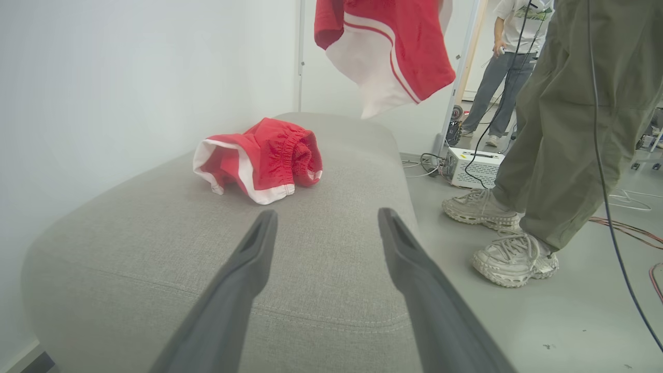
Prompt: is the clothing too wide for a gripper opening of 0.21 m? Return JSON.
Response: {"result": false}

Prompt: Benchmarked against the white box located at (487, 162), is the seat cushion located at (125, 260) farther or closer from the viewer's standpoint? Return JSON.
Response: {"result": "closer"}

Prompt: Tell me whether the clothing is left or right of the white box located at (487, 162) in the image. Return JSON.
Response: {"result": "left"}

